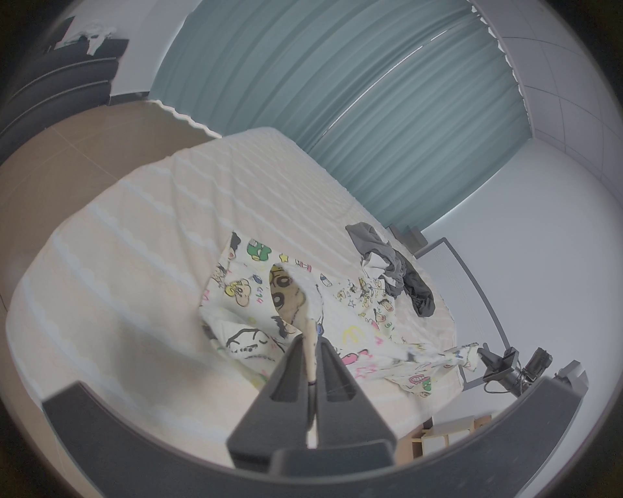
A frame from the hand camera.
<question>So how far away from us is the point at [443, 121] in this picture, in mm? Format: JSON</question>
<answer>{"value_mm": 1017}</answer>
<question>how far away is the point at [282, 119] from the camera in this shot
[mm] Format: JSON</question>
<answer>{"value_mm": 1150}</answer>
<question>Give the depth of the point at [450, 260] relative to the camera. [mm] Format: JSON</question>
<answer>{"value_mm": 1374}</answer>
